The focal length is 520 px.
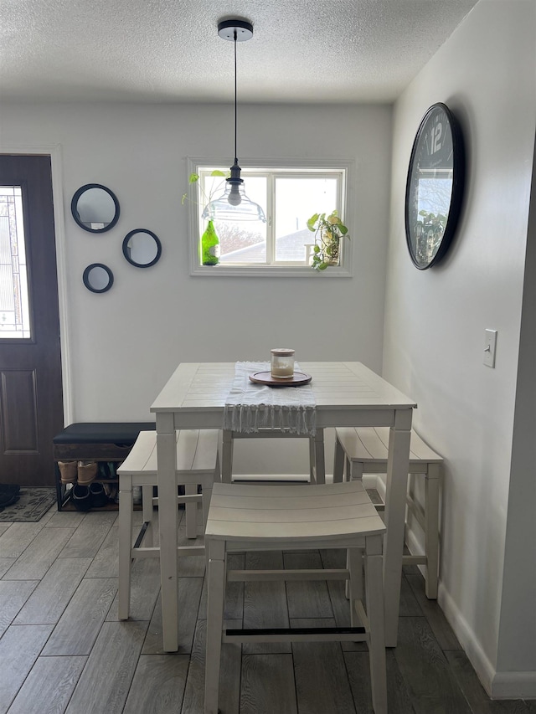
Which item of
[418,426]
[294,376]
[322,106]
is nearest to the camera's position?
[294,376]

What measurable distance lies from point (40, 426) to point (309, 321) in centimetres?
183

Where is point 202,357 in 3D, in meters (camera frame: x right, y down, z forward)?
(-0.41, 0.00, 3.26)

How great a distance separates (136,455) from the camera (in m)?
2.25

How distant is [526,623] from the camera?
5.51ft

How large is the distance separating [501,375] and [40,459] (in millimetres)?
2839

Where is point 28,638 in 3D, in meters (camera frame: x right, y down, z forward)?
(-0.91, 1.06, 1.96)

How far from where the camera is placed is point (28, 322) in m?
3.23

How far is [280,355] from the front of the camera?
2080 millimetres

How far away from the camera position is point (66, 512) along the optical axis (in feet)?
9.95

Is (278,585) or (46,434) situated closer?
(278,585)

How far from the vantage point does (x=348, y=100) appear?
300cm

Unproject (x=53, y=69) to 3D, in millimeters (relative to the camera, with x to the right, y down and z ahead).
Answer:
(-1048, -1401, 2537)

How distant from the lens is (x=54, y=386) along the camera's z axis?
3.28 m

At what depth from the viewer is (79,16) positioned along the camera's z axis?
2.03 meters

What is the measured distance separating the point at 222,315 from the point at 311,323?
1.83 ft

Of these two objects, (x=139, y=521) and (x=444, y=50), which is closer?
(x=444, y=50)

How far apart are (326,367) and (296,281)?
900 mm

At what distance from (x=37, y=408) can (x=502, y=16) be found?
122 inches

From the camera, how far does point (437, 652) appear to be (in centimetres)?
191

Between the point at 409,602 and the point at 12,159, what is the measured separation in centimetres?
318

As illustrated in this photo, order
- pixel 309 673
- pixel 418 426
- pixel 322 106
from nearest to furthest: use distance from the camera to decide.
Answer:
1. pixel 309 673
2. pixel 418 426
3. pixel 322 106

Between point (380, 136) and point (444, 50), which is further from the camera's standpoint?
point (380, 136)
